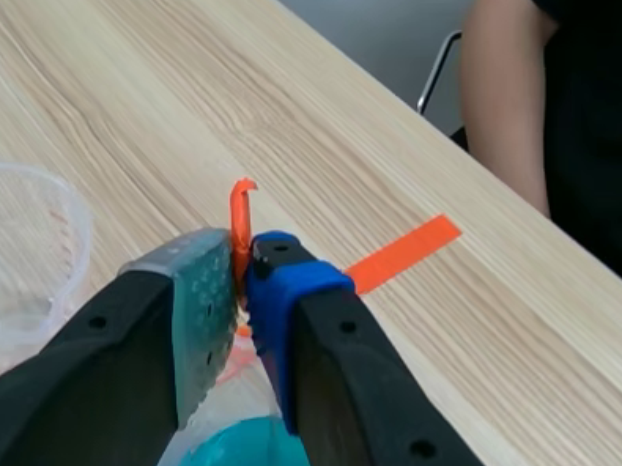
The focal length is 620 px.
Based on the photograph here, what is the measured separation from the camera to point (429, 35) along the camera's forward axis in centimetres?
86.0

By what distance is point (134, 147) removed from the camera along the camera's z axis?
40.6 centimetres

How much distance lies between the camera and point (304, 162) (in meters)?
0.422

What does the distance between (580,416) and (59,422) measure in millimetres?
322

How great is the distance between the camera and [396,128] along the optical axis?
0.463m

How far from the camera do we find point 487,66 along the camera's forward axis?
0.608 metres

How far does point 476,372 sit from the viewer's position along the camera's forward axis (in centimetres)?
33.8

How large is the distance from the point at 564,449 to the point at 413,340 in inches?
3.71

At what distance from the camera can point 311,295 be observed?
0.328 feet

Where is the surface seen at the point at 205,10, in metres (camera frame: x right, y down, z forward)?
(-0.090, -0.189, 0.523)

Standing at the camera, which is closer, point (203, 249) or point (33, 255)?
point (203, 249)

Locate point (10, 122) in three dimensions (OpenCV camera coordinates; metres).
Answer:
(-0.198, -0.073, 0.402)

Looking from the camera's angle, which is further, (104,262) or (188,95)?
(188,95)

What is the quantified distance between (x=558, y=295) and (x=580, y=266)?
1.30 inches

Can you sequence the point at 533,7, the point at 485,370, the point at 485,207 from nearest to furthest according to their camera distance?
the point at 485,370 < the point at 485,207 < the point at 533,7

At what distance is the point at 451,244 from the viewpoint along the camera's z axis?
15.56 inches

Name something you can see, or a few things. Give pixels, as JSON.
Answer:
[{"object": "orange clip", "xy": [241, 214]}]

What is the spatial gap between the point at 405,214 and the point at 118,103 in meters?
0.213
